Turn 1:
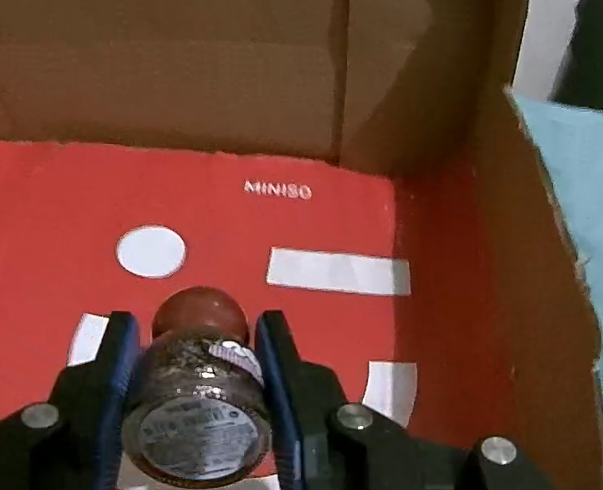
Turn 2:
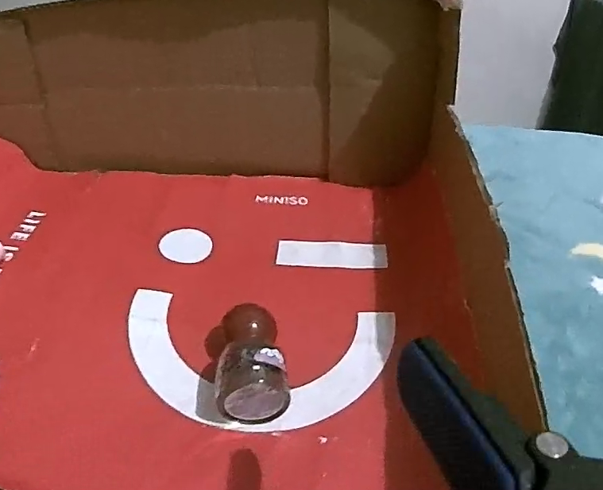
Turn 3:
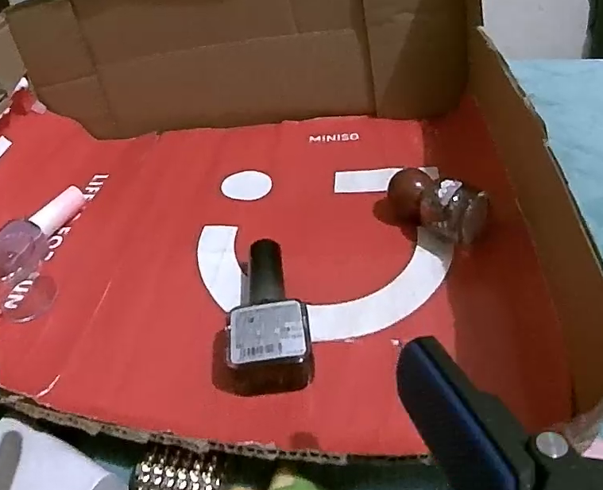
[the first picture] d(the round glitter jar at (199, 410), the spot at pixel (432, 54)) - 7.7 in.
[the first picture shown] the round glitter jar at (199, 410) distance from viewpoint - 3.4 in.
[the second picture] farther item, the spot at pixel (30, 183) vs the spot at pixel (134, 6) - The spot at pixel (30, 183).
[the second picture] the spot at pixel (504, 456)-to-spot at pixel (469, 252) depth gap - 5.7 in.
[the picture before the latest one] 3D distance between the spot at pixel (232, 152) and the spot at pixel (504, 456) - 11.5 in.
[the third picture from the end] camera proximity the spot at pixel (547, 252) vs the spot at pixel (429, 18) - The spot at pixel (547, 252).
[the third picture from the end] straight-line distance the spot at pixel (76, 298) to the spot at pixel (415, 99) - 7.4 in.
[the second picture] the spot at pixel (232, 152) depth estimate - 13.2 in.
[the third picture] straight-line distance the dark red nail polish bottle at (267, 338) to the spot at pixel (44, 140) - 10.9 in.
